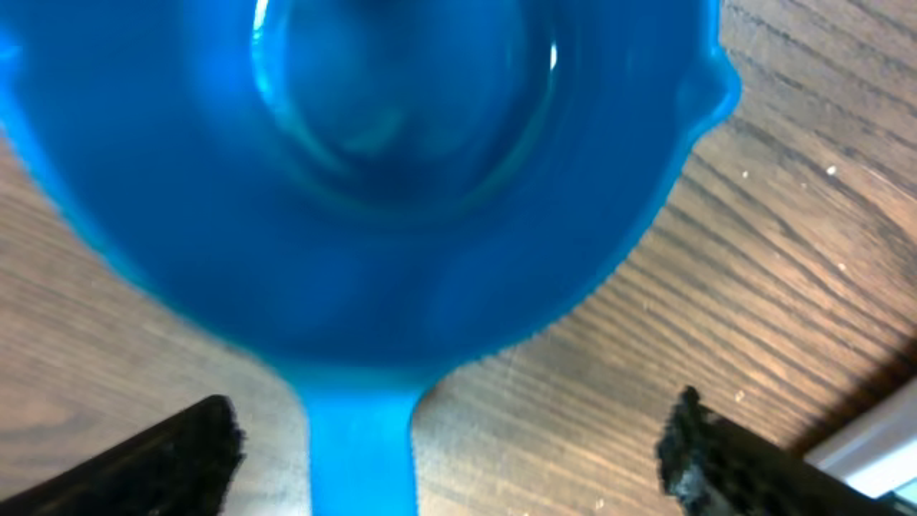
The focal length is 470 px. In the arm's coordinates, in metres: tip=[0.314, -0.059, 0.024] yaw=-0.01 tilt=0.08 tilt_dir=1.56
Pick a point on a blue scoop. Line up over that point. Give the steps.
Blue scoop: at (367, 172)
Where the gripper would land: (456, 338)
Offset right in the picture: about -0.020 m
Offset up in the picture: about 0.046 m
Picture right, in the arm's axes = (cos(yaw), sin(yaw)) = (cos(-0.01), sin(-0.01)) = (1.000, -0.010)
Picture up, in the arm's axes = (-sin(yaw), cos(yaw)) = (0.010, 1.000)
Move = offset right * picture right + offset up * picture up = -0.020 * (1.000, -0.010) + 0.046 * (0.010, 1.000) = (-0.020, 0.046) m
Goal = tip + move = (0.314, -0.059) + (-0.020, 0.046) = (0.294, -0.013) m
Distance to move = sqrt((-0.020)^2 + 0.046^2) = 0.050 m
Already lined up (within 0.02 m)? 0.050 >= 0.02, so no
